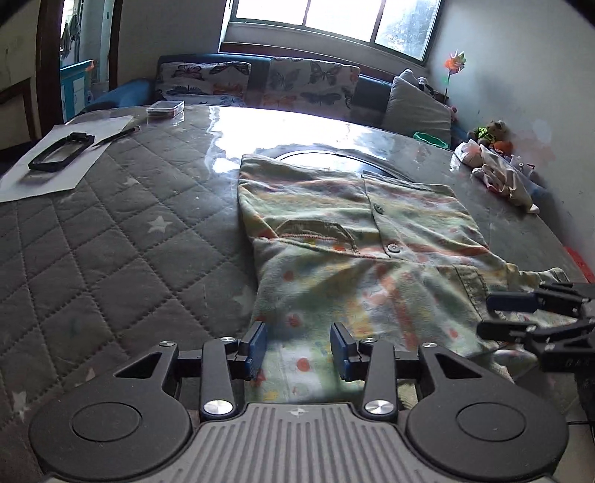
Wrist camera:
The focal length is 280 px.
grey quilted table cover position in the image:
column 112, row 242
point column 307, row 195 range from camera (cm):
31.1
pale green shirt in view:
1.
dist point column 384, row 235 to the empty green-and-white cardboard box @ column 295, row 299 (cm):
Not in this picture.
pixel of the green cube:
Not found.
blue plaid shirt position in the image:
Not in frame.
